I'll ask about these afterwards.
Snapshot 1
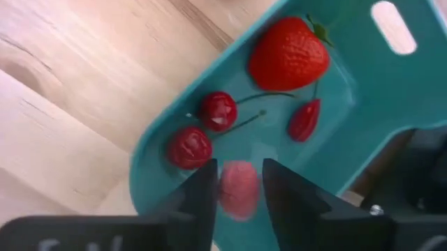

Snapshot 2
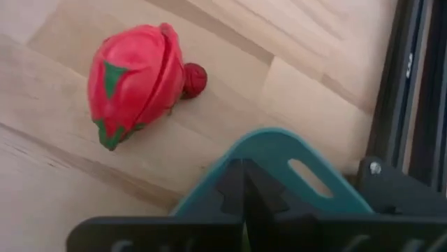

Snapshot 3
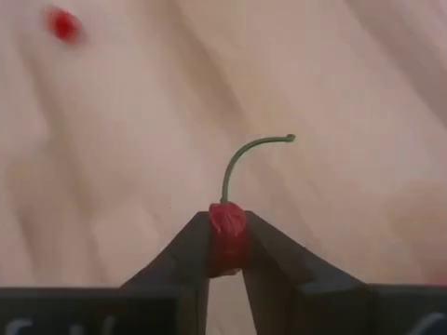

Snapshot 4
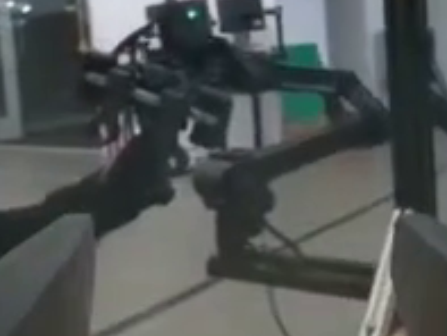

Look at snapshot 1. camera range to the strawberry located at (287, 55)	5 inches.
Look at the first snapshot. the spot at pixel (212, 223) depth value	3 inches.
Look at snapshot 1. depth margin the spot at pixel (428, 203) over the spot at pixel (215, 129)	1 inch.
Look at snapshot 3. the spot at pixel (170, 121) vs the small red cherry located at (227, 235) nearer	The small red cherry located at (227, 235).
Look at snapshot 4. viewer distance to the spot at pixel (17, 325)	3 inches.
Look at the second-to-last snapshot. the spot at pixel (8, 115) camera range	9 inches.
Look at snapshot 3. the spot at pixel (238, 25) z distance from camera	9 inches.
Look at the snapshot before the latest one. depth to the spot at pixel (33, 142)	9 inches.
